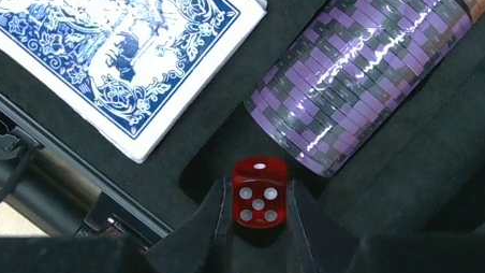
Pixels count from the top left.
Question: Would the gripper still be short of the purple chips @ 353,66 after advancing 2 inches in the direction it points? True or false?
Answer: false

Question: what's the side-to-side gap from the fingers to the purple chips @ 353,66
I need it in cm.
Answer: 2.8 centimeters to the right

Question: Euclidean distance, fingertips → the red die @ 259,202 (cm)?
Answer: 0.8 centimeters

